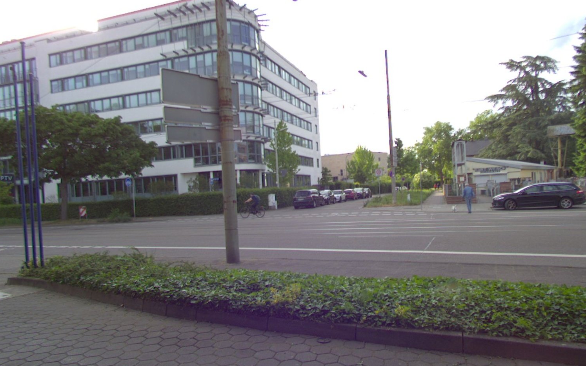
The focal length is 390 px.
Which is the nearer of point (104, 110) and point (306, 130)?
point (104, 110)

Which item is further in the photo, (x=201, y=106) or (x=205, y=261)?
(x=205, y=261)

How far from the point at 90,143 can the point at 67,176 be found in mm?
3807

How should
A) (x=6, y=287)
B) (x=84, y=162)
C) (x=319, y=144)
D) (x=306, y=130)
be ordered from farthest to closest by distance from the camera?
(x=319, y=144) > (x=306, y=130) > (x=84, y=162) > (x=6, y=287)

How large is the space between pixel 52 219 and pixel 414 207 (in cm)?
3388

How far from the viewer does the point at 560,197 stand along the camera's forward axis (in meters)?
21.7

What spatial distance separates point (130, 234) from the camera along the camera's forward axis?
2072cm

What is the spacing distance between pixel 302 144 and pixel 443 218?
4756 centimetres

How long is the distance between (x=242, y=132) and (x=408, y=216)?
14223 millimetres

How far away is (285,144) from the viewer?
42067 mm

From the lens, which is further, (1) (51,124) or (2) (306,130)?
(2) (306,130)

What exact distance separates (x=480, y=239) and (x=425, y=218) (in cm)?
853

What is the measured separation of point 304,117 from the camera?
67608 mm

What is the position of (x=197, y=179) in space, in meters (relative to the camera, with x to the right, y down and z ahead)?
(-9.52, -0.34, 39.56)

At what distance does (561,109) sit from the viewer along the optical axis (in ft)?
245

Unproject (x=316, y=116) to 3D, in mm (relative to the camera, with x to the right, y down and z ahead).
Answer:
(4551, -12280, 74364)

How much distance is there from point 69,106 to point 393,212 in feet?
138

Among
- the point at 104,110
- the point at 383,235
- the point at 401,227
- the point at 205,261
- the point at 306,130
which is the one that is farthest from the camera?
the point at 306,130

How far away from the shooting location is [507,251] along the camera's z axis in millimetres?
9385

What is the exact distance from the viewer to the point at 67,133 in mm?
30406

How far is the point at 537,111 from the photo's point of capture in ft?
244

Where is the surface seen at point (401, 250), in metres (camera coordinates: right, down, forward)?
(2.98, 1.80, 10.52)

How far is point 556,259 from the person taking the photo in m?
8.19
